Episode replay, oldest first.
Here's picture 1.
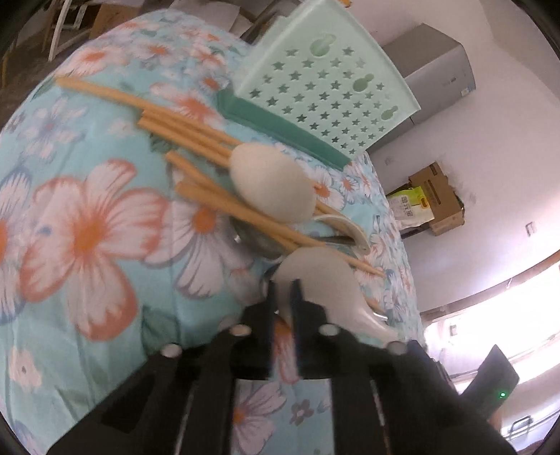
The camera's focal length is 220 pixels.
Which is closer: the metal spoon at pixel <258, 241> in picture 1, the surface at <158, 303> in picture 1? surface at <158, 303> in picture 1
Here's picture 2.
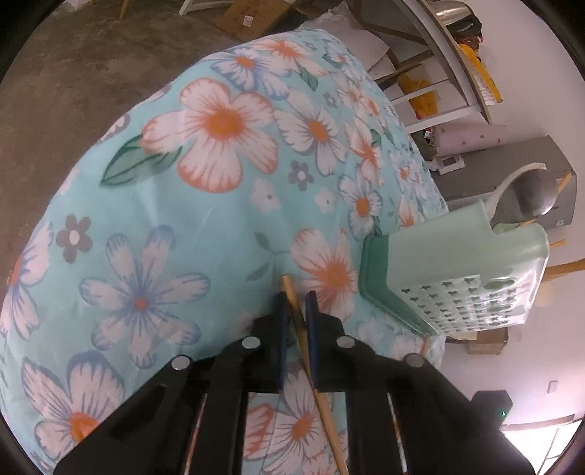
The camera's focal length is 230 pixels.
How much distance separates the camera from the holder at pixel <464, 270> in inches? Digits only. 4.2
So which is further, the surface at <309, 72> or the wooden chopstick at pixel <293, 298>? surface at <309, 72>
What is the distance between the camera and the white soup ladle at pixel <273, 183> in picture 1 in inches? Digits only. 4.7
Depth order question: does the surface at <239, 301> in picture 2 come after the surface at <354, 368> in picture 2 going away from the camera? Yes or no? Yes.
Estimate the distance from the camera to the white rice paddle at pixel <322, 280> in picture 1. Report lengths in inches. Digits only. 5.4
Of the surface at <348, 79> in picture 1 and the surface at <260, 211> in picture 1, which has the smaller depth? surface at <260, 211> in picture 1
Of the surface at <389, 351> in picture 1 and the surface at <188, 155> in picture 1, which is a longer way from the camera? surface at <188, 155> in picture 1
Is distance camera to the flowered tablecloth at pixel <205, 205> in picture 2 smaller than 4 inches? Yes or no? Yes.
